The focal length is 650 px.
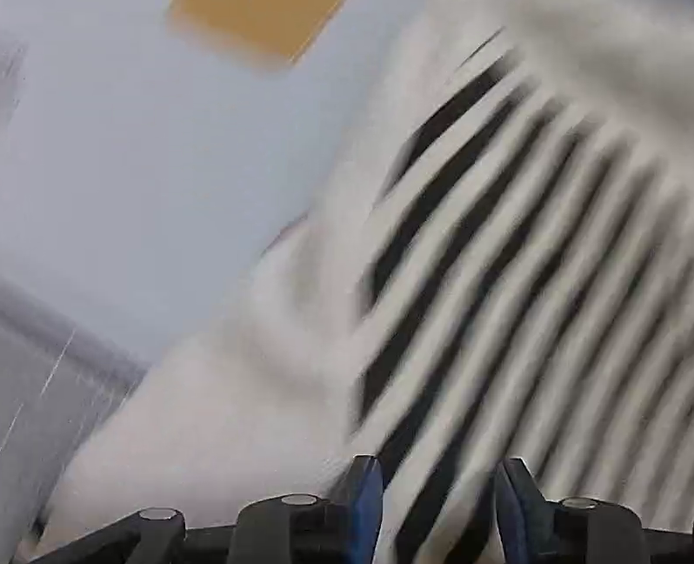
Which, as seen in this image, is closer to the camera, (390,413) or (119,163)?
(390,413)

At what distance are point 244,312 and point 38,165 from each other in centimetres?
9.7

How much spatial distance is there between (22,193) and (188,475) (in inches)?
4.53

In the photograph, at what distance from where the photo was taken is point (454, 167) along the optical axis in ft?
0.716

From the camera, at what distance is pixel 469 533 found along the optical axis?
0.172 m

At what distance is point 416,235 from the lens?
0.205 metres

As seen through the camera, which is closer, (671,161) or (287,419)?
(287,419)

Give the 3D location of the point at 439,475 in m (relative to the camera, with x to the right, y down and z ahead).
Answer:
(0.026, 0.055, 0.177)

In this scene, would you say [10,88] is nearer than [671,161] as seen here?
Yes

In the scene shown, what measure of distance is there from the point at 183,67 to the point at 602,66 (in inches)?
7.10

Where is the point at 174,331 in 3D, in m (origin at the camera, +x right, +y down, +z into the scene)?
(-0.055, 0.015, 0.200)

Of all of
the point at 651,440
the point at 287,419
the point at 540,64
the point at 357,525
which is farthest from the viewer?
the point at 540,64

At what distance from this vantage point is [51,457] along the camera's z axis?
6.97 inches

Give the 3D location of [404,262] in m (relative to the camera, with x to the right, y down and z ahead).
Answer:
(0.018, -0.006, 0.201)

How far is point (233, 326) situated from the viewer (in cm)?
18.6

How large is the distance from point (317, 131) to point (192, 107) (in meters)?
0.048

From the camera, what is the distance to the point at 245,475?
6.55 inches

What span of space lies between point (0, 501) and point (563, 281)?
7.91 inches

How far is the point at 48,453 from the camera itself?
0.581 feet

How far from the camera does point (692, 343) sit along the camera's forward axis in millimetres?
227

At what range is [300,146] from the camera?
23.5 centimetres

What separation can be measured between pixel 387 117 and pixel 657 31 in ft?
0.476

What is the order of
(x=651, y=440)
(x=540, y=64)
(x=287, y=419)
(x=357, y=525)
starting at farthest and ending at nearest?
(x=540, y=64) > (x=651, y=440) > (x=287, y=419) > (x=357, y=525)
